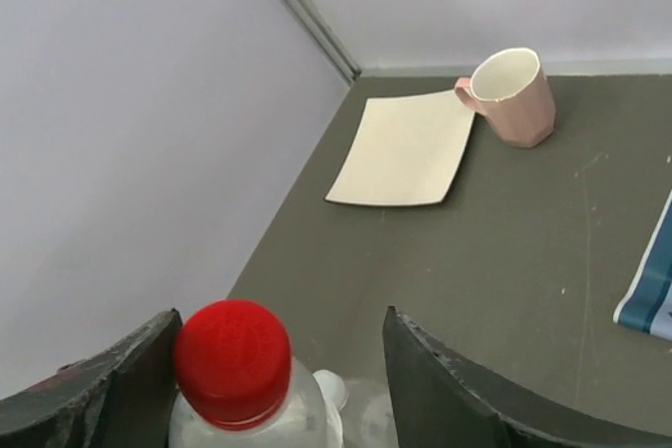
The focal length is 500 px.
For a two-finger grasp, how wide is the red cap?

Around 30 mm across.

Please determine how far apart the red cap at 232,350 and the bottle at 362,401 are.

Close to 324 mm.

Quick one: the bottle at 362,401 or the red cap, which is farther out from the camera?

The bottle is more distant.

